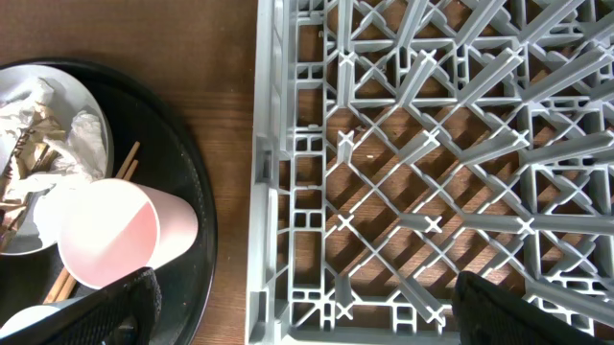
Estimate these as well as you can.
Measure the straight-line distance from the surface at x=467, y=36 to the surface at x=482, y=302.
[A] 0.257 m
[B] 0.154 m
[A]

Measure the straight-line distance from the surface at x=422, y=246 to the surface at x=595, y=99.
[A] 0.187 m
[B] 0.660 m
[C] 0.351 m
[A]

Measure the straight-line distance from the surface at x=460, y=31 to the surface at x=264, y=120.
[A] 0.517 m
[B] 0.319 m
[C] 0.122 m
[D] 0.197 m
[D]

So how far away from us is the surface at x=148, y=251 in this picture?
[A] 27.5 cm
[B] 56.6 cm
[A]

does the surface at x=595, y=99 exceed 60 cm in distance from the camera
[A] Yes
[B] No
[B]

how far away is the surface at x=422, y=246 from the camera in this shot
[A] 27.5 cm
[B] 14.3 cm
[A]

